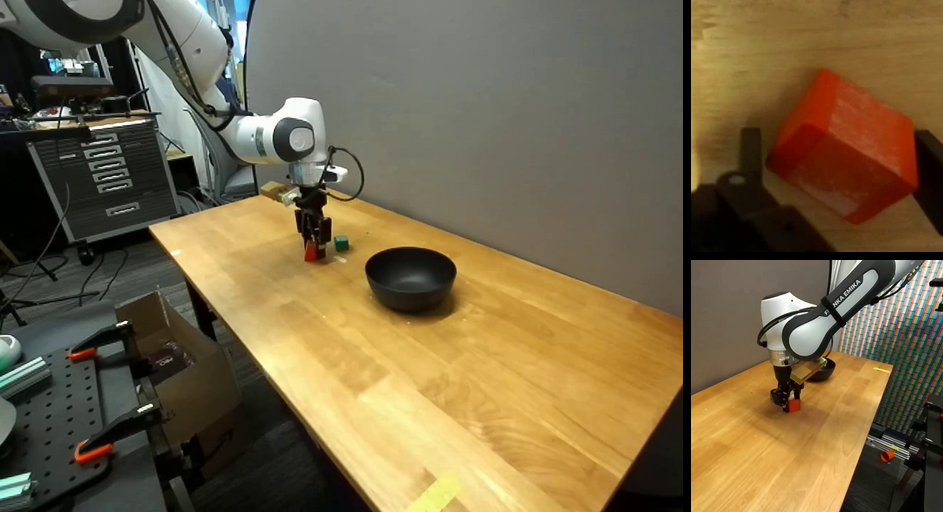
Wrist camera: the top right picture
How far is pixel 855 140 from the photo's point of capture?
0.14 metres

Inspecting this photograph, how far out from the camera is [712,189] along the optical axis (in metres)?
0.12

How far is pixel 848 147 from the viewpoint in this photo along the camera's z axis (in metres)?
0.14

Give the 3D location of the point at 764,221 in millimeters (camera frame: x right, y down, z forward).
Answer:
(-12, 21, 96)

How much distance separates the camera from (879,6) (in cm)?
15.8

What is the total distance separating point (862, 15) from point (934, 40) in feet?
0.09

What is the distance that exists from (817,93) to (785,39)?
25mm

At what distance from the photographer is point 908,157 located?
5.87 inches

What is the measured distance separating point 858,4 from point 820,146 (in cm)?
5.4

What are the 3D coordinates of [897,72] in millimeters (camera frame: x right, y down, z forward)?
(29, -20, 164)

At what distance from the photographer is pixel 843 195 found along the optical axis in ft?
0.49

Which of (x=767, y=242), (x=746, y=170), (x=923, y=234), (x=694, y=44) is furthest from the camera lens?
(x=923, y=234)

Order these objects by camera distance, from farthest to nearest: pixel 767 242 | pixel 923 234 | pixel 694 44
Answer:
pixel 923 234 → pixel 694 44 → pixel 767 242

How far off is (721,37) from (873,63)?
2.22 inches

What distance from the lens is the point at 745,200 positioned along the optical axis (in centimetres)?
11.1

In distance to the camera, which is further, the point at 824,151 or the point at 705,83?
the point at 705,83

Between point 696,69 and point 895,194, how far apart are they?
0.08 metres

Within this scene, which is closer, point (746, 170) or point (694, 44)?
point (746, 170)

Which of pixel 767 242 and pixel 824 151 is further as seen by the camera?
pixel 824 151

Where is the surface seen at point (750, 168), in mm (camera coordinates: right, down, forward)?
(-20, 13, 131)

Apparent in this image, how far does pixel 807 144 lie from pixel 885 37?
5.0cm

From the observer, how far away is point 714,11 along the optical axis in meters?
0.16

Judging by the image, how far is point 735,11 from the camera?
0.16 meters
